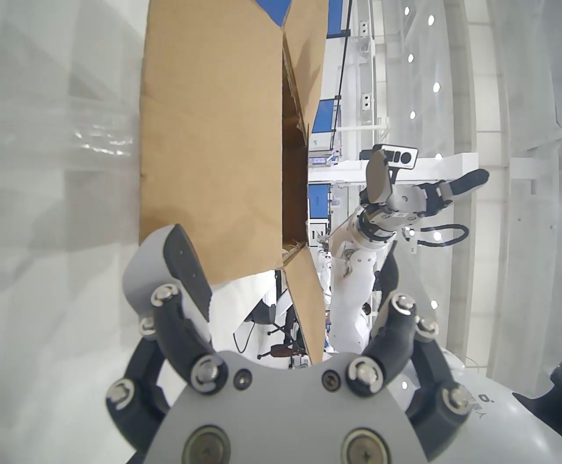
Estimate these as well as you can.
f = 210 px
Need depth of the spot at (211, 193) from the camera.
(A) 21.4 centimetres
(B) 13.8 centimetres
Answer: B
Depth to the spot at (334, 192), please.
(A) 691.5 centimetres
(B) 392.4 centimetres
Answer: A
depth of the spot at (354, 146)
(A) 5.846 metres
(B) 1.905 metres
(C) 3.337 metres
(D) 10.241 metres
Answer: A
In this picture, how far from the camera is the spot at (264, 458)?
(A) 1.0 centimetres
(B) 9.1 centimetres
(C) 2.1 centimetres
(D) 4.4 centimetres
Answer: D
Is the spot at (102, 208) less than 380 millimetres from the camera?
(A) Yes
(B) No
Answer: A
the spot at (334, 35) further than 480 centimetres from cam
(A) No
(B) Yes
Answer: A
